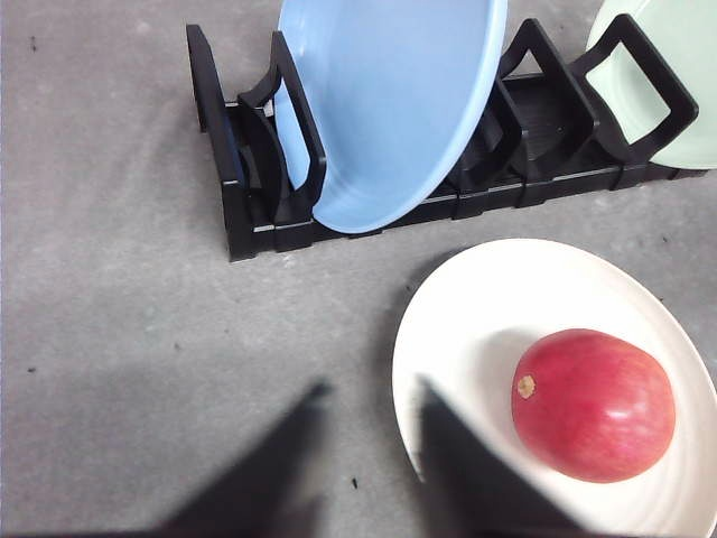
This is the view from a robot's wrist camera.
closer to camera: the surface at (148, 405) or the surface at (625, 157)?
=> surface at (148, 405)
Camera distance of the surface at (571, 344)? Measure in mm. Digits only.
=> 266
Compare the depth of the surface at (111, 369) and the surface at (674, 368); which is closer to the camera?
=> surface at (111, 369)
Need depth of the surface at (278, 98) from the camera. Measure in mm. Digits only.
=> 353
